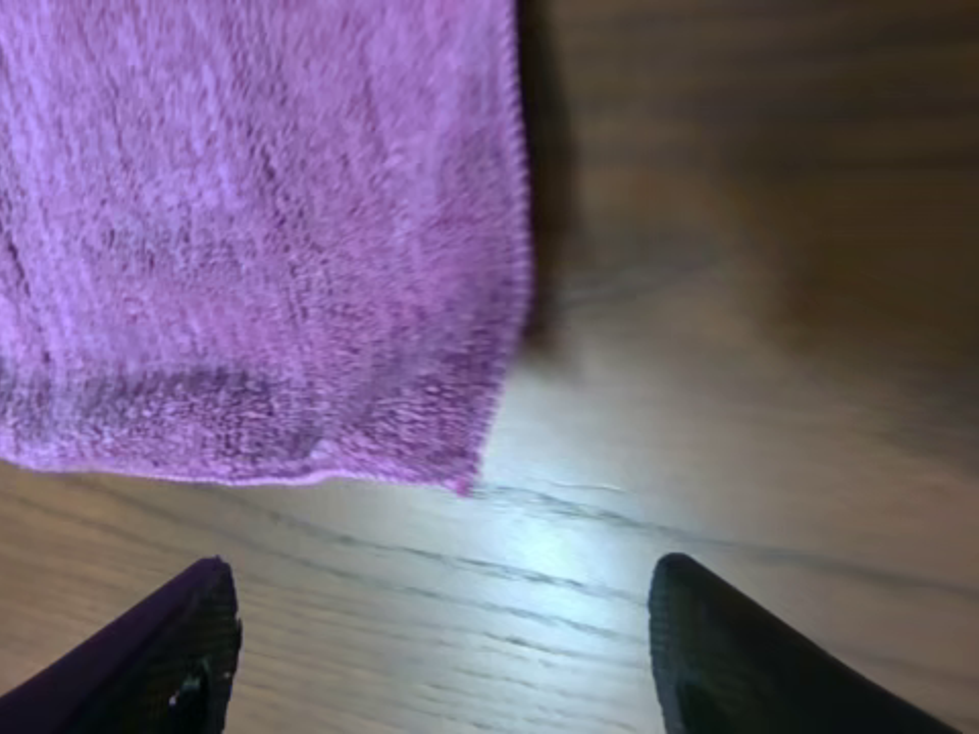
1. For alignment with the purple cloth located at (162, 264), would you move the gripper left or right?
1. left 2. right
1
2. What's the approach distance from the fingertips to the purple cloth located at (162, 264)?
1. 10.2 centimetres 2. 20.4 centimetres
1
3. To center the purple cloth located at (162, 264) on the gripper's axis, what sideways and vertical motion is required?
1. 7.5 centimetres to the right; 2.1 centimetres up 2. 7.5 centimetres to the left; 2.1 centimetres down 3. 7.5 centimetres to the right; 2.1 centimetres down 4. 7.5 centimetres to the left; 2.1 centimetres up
4
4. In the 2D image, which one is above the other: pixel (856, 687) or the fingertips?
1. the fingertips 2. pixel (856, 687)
1
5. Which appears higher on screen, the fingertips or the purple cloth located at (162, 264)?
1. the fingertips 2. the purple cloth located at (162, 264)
2
